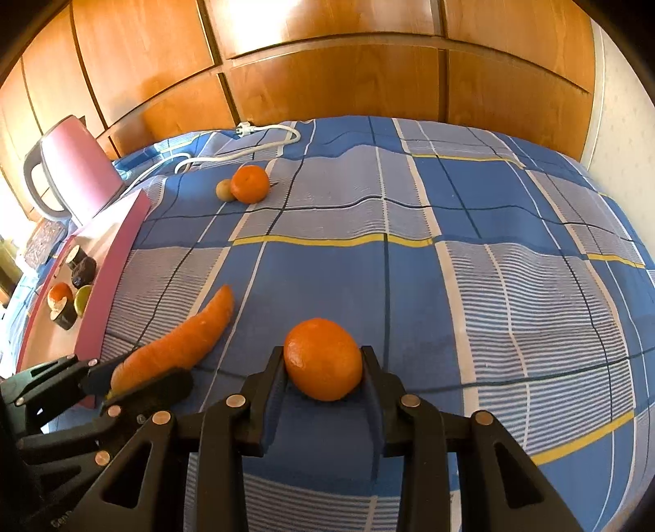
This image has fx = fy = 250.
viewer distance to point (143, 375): 9.8 centimetres
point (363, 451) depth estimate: 9.3 centimetres
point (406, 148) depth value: 26.9 centimetres
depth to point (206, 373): 13.1 centimetres
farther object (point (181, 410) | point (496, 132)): Point (496, 132)
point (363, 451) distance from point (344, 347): 5.0 centimetres
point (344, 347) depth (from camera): 10.3 centimetres
